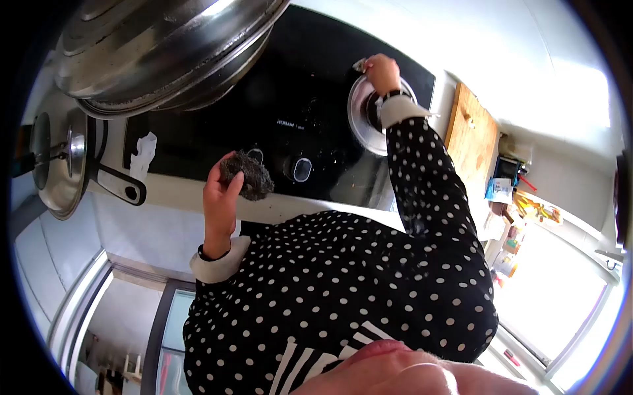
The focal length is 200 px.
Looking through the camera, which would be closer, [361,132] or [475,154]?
[361,132]

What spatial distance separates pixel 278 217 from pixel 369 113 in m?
0.322

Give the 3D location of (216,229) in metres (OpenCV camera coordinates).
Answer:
(-0.157, 0.042, 0.275)

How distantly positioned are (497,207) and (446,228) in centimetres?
92.9

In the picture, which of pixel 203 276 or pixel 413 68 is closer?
pixel 203 276

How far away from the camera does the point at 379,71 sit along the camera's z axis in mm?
327

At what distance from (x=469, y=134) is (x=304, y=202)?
607mm

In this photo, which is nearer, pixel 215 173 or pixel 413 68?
pixel 215 173

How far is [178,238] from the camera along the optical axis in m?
1.173

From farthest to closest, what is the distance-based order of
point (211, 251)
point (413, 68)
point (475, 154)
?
1. point (475, 154)
2. point (413, 68)
3. point (211, 251)

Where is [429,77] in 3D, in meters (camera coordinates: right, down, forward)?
(0.318, -0.364, 0.446)

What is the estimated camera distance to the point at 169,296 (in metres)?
1.071

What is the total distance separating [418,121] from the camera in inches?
12.07

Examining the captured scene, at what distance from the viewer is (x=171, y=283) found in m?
1.192

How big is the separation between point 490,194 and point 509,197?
11.2cm

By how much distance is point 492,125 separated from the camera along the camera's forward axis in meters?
0.567

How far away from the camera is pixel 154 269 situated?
1.115 metres

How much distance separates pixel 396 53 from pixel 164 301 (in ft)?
6.121

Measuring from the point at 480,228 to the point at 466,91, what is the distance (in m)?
0.769

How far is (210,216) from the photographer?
271 millimetres

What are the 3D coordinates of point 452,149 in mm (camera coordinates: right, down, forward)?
(417, -164, 526)

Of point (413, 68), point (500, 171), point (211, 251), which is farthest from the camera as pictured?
point (500, 171)

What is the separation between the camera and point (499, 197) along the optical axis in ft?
2.267
